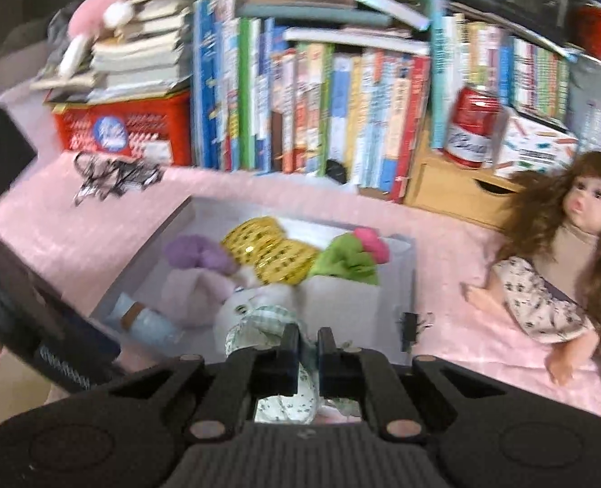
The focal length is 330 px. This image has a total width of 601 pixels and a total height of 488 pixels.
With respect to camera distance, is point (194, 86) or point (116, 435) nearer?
point (116, 435)

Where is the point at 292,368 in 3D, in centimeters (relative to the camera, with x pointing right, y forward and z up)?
(-0.2, 8.8, -3.4)

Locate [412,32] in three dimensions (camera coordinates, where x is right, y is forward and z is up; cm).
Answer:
(15.4, 38.3, 29.6)

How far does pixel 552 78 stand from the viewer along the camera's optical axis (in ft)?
1.17

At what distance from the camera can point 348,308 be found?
28.0 cm

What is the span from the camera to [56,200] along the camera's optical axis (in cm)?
49.2

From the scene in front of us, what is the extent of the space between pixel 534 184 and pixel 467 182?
106 mm

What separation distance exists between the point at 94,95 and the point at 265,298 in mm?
507

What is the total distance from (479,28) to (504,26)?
4.0 centimetres

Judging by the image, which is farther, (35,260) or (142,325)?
(35,260)

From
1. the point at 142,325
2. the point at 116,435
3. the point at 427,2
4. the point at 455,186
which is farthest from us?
the point at 455,186

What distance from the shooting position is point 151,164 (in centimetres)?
54.6

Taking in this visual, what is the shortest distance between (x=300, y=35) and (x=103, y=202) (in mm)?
403

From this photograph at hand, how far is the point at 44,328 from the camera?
10.6cm

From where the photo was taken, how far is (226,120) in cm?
51.4

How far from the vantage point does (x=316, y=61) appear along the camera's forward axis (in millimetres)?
442

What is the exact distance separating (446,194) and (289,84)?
0.29 metres

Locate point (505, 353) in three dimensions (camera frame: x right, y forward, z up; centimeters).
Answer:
(22.2, 30.4, -11.9)

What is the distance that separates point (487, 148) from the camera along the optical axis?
406 millimetres

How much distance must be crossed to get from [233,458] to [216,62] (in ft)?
1.72

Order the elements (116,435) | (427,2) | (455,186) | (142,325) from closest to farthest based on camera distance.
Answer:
1. (116,435)
2. (142,325)
3. (427,2)
4. (455,186)

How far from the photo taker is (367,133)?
0.50 meters

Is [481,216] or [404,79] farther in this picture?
[481,216]
